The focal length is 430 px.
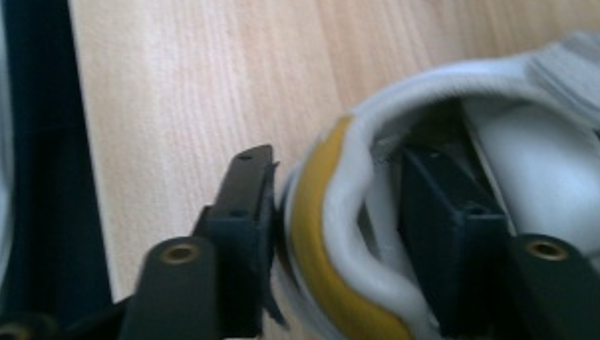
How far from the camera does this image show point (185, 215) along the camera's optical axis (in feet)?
0.45

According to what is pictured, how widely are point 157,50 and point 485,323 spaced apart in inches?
4.96

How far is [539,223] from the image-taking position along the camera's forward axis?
0.09 metres

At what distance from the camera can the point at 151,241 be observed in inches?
5.38

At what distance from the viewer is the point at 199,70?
14.4 centimetres

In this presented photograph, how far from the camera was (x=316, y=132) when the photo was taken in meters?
0.14

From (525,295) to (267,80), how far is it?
10.3 cm

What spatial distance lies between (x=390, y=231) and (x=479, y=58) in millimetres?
79

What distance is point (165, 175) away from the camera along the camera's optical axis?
0.457 ft

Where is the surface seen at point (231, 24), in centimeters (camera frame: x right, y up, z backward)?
(-2.3, 5.0, -14.5)

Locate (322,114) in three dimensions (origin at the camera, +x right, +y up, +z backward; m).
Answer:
(0.007, 0.018, -0.140)

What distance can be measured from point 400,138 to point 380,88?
4.4cm

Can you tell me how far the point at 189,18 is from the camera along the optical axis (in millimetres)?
146

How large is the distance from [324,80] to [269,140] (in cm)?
2.7

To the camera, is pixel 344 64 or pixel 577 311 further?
pixel 344 64

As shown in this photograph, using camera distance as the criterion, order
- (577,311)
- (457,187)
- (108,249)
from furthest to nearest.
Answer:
(108,249)
(457,187)
(577,311)

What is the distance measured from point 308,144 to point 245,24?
4.7 cm

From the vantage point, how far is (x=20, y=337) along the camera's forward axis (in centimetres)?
5.5

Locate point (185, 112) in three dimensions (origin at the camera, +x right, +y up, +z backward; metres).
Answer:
(-0.038, 0.019, -0.142)

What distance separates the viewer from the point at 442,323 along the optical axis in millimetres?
76

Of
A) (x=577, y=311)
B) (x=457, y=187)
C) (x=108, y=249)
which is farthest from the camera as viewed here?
(x=108, y=249)

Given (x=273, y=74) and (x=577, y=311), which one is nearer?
(x=577, y=311)
